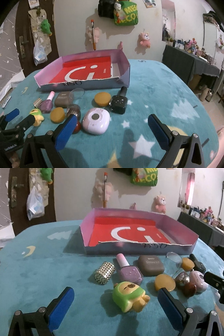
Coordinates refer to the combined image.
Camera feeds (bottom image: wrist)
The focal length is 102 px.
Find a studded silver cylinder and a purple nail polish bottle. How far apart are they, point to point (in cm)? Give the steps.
Studded silver cylinder: at (104, 273), depth: about 15.4 cm
Purple nail polish bottle: at (129, 273), depth: about 16.1 cm
Gap across the image: about 3.9 cm
Depth gap = 16.1 - 15.4 = 0.7 cm
Distance = sqrt(gap across the image^2 + depth gap^2) = sqrt(3.9^2 + 0.7^2) = 4.0 cm
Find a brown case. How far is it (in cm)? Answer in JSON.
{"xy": [150, 265], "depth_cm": 18.1}
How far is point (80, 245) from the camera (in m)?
0.254
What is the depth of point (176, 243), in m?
0.313
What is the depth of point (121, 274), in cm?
16.1
